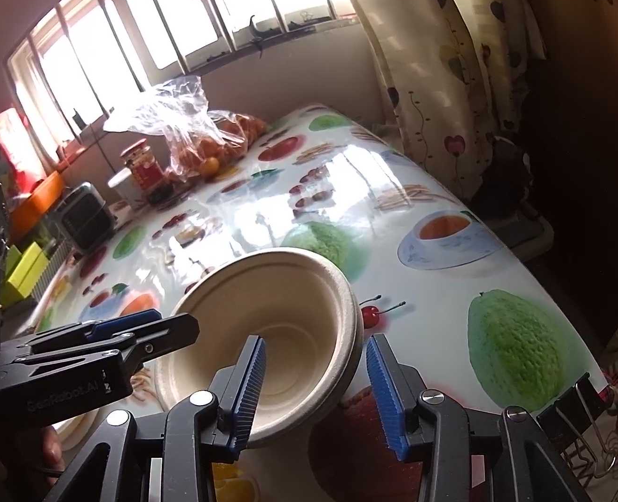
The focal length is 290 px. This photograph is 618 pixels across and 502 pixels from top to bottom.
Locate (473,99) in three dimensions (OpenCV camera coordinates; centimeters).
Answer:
(30.8, -29.2, 42.8)

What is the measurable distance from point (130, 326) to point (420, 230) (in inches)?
9.59

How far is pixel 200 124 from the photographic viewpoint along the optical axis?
1.728ft

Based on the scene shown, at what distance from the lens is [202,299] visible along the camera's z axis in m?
0.195

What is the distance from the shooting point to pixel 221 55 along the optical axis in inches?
24.49

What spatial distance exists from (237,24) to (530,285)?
886 mm

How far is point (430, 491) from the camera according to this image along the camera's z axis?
0.040 meters

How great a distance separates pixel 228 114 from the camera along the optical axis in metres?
0.559

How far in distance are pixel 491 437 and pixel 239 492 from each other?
15.7 centimetres

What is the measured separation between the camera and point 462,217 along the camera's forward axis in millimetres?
238

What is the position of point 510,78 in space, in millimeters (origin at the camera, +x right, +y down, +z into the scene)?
(549, -490, 547)

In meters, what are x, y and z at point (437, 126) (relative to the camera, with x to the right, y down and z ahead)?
(0.237, -0.236, 0.468)

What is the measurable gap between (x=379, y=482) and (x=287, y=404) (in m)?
0.073

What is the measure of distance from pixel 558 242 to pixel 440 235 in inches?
27.92

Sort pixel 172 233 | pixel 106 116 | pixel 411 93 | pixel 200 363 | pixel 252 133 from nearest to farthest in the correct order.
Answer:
pixel 200 363, pixel 172 233, pixel 411 93, pixel 252 133, pixel 106 116

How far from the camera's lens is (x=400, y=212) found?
267 mm

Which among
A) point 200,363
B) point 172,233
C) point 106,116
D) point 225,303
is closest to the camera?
point 200,363

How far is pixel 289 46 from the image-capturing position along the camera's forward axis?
2.004ft

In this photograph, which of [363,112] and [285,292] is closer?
[285,292]

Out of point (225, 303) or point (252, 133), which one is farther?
point (252, 133)

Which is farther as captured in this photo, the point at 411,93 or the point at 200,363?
the point at 411,93

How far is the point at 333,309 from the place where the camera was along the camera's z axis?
6.47 inches

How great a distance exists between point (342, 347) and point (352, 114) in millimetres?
757
